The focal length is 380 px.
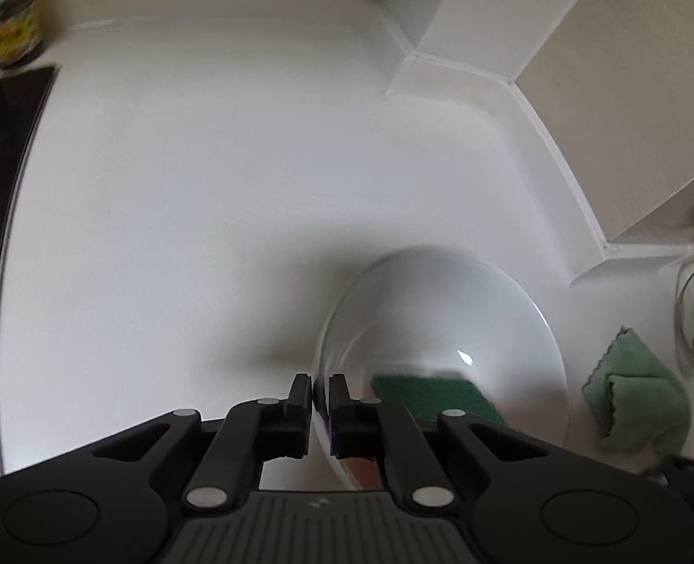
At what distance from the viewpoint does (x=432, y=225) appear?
32.8 cm

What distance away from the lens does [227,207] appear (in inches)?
10.54

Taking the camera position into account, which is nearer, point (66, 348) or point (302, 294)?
point (66, 348)

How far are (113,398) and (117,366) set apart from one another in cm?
2.0

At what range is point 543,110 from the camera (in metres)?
0.373

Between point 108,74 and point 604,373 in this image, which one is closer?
point 108,74

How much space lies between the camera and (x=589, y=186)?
335 mm

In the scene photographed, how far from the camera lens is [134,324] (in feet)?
0.699

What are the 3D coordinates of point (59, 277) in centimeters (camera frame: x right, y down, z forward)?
(-19.1, -0.4, 20.4)

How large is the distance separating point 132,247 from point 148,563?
0.767ft

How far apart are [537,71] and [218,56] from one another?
36.2cm

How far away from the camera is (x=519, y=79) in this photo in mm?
396

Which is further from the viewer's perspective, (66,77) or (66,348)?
(66,77)

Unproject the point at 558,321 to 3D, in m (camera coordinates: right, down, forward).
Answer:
(0.210, 0.037, 0.337)

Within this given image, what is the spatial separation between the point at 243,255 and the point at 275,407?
0.174 meters

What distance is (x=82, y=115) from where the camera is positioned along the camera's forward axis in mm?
256

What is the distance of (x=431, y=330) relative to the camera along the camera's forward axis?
21.2cm

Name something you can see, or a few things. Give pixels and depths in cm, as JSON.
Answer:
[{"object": "folded green cloth", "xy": [636, 386], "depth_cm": 30.4}, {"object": "white bowl", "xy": [451, 319], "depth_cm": 21.1}]
